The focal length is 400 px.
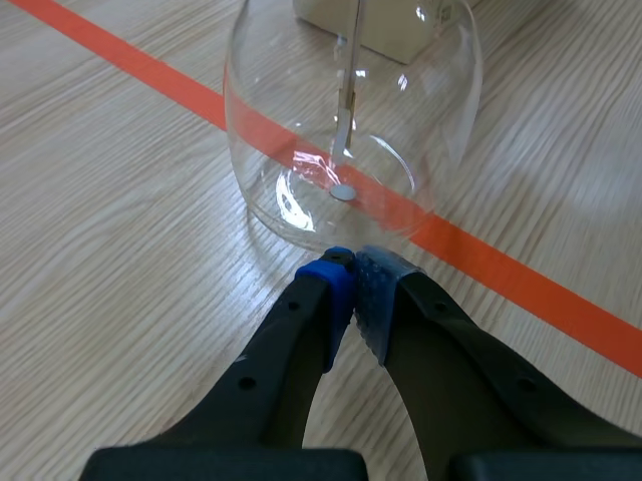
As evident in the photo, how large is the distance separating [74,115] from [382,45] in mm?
184

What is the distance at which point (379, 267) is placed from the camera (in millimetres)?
107

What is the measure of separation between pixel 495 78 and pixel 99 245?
9.38 inches

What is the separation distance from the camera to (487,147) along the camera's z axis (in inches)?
8.26

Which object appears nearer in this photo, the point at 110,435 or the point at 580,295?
the point at 110,435

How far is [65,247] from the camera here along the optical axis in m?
0.17

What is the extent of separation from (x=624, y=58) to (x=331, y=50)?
19.1cm

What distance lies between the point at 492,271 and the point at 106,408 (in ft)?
0.53

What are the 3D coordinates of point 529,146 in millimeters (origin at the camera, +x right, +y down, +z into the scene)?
(110, -55, 211)

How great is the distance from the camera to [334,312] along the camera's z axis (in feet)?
0.35

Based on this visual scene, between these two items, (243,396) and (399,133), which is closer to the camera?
(243,396)

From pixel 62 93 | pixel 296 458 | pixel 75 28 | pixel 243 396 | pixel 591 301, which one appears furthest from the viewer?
pixel 75 28

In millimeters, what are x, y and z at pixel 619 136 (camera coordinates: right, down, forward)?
(164, -62, 217)

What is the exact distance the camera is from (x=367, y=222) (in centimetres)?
17.9

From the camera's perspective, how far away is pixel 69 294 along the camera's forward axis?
0.16 meters

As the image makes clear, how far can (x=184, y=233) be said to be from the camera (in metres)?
0.18

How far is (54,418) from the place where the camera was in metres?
0.14

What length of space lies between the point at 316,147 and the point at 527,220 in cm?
10.7

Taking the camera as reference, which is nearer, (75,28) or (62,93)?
(62,93)

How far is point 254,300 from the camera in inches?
6.32

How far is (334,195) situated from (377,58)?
11.5cm

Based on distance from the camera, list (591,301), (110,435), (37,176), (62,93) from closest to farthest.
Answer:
(110,435), (591,301), (37,176), (62,93)

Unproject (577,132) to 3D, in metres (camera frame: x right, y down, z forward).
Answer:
(0.141, -0.065, 0.217)
